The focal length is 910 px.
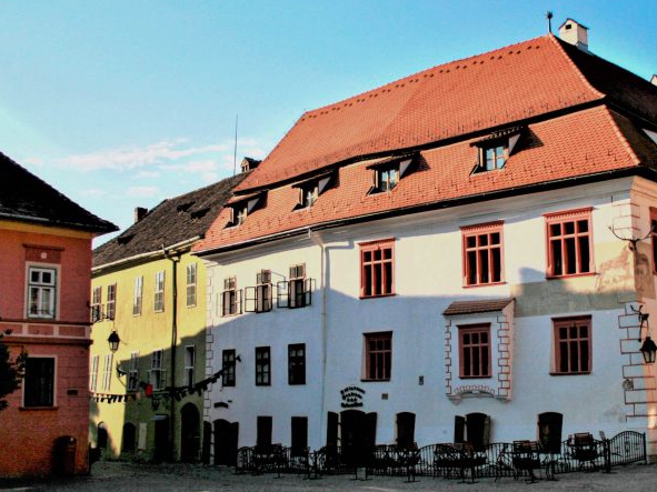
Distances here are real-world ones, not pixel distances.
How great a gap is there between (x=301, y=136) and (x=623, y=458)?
21294 mm

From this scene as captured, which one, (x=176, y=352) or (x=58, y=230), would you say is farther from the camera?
(x=176, y=352)

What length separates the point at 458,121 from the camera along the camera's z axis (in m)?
30.7

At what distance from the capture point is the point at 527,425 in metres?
25.5

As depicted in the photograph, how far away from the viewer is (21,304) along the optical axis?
2875 cm

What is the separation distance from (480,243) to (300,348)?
854 centimetres

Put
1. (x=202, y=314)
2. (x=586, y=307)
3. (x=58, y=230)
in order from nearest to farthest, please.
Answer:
1. (x=586, y=307)
2. (x=58, y=230)
3. (x=202, y=314)

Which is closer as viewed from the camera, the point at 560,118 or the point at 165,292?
the point at 560,118

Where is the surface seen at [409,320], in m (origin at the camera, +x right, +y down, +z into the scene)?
(2.61, 2.40, 29.20)

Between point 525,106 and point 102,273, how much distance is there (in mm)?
25418

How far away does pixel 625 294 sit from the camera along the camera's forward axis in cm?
2435

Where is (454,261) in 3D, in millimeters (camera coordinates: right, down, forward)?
(3913, 485, 28294)

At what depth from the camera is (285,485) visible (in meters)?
23.8

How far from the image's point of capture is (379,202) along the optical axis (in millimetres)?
30772

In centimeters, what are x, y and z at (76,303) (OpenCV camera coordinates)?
(-831, 190, 2999)

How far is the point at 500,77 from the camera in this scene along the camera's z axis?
3197cm

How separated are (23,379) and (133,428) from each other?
1459 centimetres

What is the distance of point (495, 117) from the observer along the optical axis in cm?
2956

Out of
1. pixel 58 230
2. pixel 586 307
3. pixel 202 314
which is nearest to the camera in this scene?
pixel 586 307

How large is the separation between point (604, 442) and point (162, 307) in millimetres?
23368

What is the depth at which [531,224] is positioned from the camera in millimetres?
26471

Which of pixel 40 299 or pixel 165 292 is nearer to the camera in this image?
pixel 40 299

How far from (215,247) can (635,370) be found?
18.6 meters
